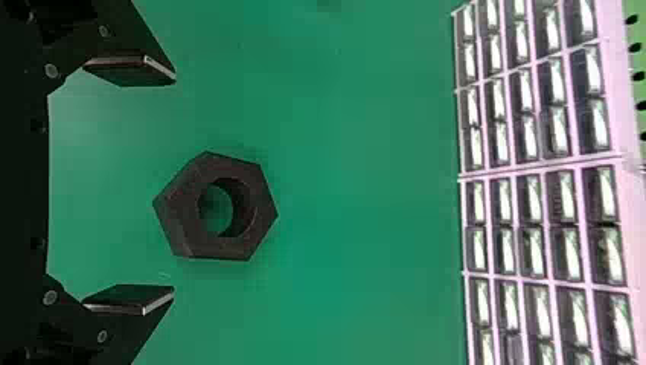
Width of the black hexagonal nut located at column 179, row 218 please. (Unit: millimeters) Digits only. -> 99
